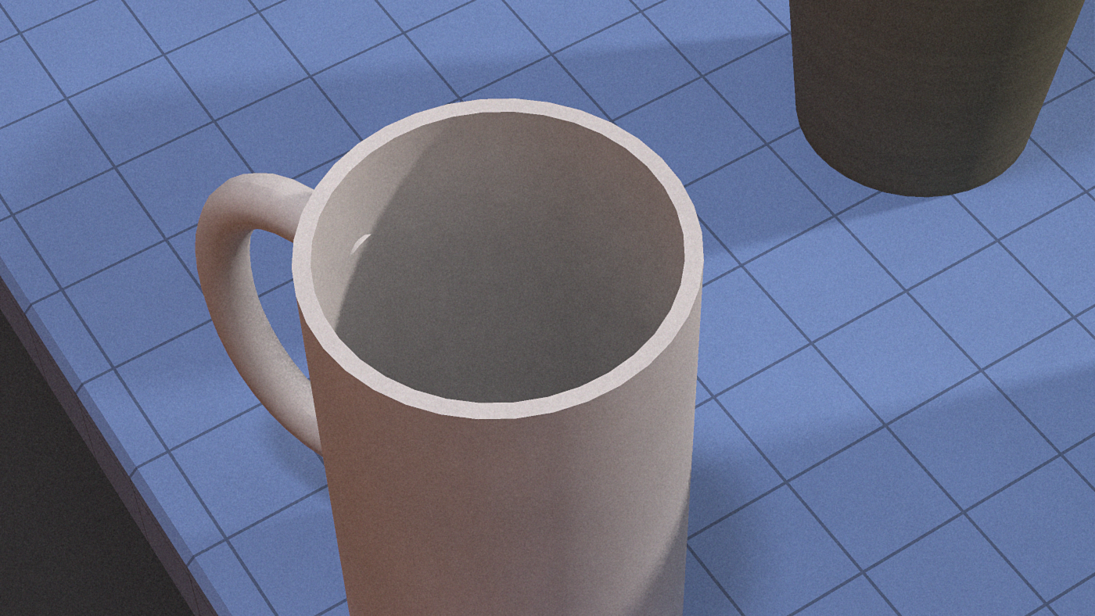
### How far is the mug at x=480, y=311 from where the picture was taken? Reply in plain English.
430 millimetres.

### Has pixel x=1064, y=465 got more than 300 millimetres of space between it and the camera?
Yes

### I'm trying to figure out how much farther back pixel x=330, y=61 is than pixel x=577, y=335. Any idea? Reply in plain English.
118 millimetres farther.

